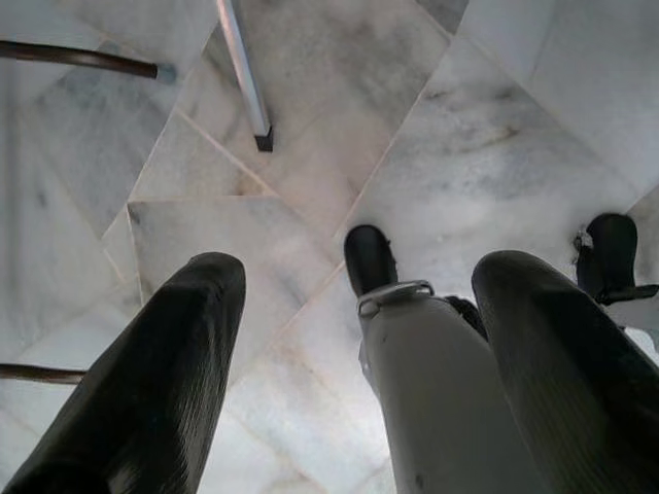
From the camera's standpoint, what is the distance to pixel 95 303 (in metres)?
0.683

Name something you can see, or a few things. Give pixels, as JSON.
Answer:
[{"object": "pale grey leg", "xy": [443, 402]}]

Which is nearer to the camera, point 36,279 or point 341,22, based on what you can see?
point 341,22

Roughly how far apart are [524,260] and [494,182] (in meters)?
0.562

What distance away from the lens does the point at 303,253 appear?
0.644 m

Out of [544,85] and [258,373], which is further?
[258,373]

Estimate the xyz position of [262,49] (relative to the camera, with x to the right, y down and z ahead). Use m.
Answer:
(-0.106, -0.288, 0.613)

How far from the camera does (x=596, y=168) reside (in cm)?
60.4

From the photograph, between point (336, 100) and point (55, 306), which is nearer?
point (336, 100)

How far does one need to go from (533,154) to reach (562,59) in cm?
13.6

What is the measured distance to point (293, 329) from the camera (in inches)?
25.89

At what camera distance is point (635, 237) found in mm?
599

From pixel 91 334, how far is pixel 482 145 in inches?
27.03

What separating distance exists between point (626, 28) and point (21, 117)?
0.897 meters

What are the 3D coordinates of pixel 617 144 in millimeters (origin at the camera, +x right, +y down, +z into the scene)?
(402, -147, 598)

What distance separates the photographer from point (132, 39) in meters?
0.623

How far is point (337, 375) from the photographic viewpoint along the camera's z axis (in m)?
0.660

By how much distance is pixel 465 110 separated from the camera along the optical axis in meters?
0.607
